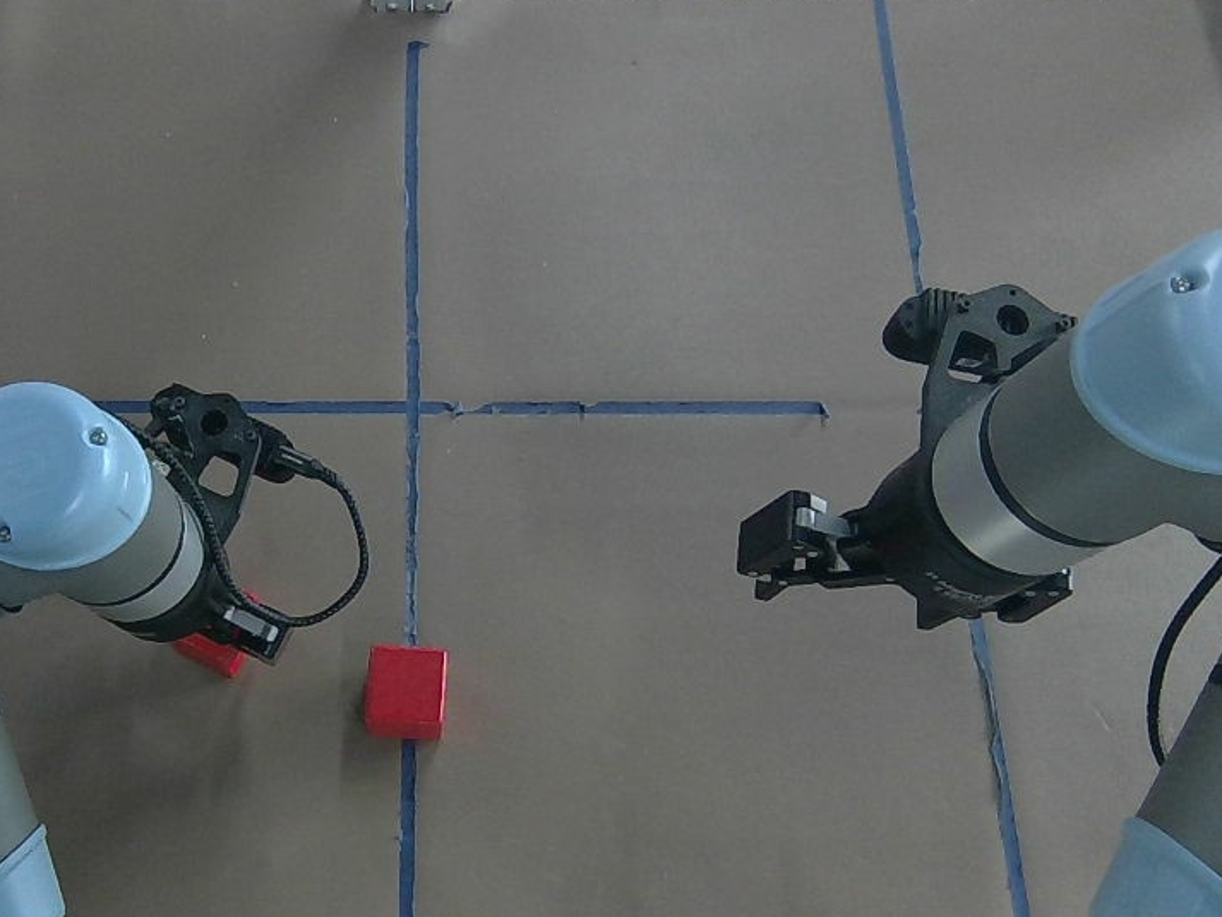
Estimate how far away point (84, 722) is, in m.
0.815
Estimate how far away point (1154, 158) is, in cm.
98.3
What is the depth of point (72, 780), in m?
0.796
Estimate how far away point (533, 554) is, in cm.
85.7
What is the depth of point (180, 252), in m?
0.941
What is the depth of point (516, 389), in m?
0.902
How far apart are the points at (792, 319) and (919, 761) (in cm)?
34.7
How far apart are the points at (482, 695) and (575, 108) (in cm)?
50.4
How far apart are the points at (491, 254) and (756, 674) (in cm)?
38.3
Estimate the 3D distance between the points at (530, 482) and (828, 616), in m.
0.231
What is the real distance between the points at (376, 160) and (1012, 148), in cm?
52.2
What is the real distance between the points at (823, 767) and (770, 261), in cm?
39.8
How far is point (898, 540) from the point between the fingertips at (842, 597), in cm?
14.4
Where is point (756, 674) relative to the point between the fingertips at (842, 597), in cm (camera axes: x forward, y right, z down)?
16.2, -0.5, 5.9
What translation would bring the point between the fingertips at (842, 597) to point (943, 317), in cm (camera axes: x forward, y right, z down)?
-13.4, 0.0, -12.9
